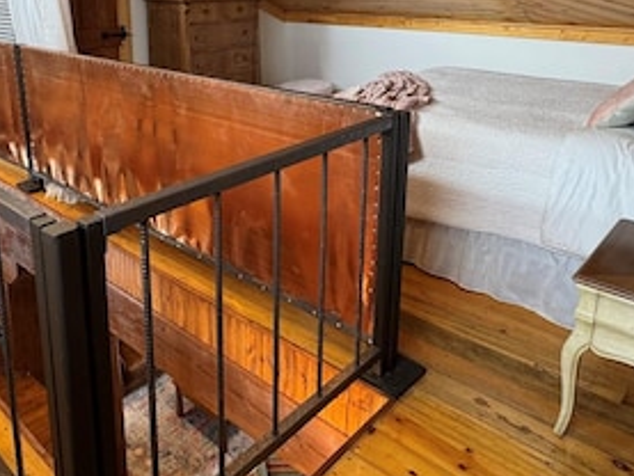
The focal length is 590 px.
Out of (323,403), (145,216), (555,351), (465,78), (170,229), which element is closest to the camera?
(145,216)

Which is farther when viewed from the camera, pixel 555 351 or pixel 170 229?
pixel 170 229

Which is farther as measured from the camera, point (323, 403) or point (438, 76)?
point (438, 76)

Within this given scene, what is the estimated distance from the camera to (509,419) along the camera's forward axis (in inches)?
74.1

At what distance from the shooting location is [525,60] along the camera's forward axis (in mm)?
3935

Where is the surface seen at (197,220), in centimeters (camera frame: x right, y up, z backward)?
(-51, 9, -246)

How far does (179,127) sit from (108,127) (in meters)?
0.51

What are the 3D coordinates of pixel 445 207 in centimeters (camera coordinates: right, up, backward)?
(48, 15, -242)

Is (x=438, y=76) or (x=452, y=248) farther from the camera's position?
(x=438, y=76)

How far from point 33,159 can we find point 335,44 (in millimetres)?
2672

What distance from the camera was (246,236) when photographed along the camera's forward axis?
221 cm

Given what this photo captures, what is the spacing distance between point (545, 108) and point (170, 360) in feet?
6.58

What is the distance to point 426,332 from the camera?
88.5 inches

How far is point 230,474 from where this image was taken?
1418mm

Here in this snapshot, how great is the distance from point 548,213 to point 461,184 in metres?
0.31

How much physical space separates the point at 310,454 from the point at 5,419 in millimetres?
1180

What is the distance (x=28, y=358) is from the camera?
3783mm

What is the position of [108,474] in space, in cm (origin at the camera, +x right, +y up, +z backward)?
(-38, -40, -109)

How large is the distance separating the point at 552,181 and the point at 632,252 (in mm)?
555

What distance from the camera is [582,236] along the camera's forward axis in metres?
2.19

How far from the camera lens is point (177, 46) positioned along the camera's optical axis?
14.1ft

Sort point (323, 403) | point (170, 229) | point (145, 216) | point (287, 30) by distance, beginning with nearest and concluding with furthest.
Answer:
point (145, 216) → point (323, 403) → point (170, 229) → point (287, 30)

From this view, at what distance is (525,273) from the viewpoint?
2.37m
